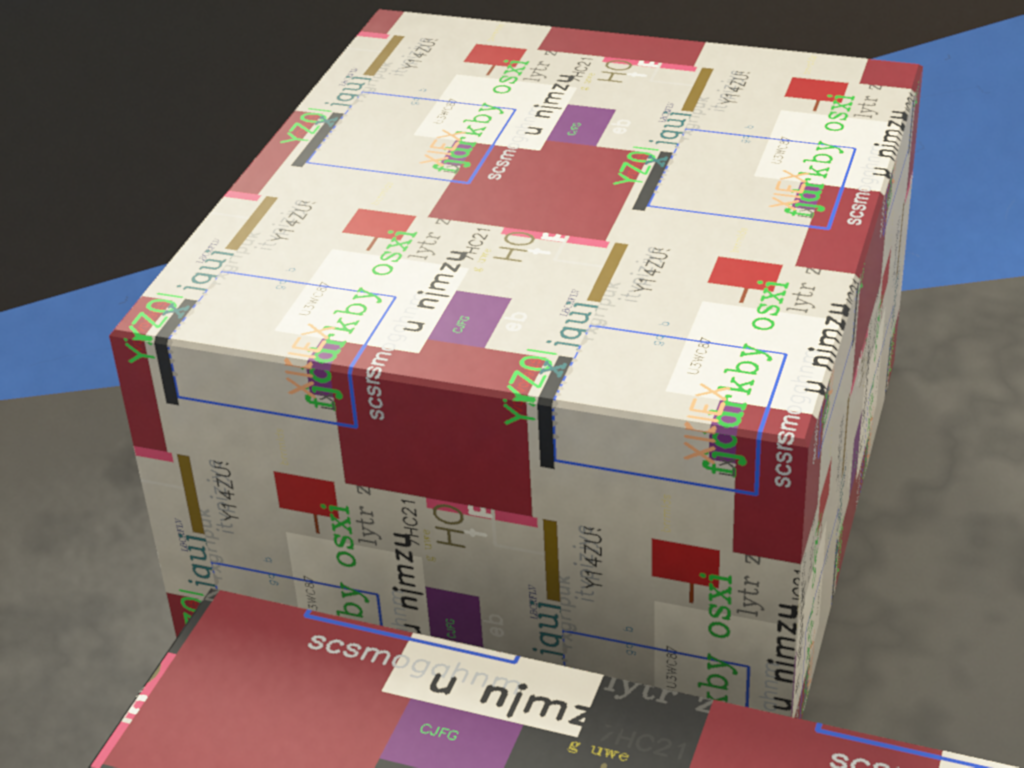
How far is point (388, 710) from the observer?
0.834 feet

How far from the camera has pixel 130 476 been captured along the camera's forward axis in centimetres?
36.8

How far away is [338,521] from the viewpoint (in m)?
0.295

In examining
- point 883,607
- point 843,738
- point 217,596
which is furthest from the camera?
point 883,607

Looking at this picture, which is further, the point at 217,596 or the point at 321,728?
the point at 217,596

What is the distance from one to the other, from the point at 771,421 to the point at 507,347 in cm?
4.3

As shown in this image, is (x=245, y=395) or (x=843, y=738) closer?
(x=843, y=738)

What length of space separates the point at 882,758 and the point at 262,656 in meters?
0.088

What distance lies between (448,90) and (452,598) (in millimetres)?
101

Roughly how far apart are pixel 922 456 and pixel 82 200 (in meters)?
0.343

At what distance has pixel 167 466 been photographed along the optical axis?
300mm

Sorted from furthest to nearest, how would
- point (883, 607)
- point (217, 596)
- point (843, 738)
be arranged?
point (883, 607), point (217, 596), point (843, 738)

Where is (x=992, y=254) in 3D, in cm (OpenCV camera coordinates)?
(10.9, -3.0, 41.7)

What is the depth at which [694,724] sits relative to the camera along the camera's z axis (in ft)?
0.819

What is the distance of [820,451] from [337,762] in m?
0.084

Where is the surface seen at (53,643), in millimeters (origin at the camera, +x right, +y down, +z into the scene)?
(-83, 47, 331)

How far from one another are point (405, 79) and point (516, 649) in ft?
0.373

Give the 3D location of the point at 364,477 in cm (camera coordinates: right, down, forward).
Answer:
(-2.3, 1.5, 28.7)

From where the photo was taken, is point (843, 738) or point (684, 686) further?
point (684, 686)

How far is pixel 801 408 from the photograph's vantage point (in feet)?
0.859

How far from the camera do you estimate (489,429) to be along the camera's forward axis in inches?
10.74

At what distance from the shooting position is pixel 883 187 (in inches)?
12.16

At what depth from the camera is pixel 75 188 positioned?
0.606 meters
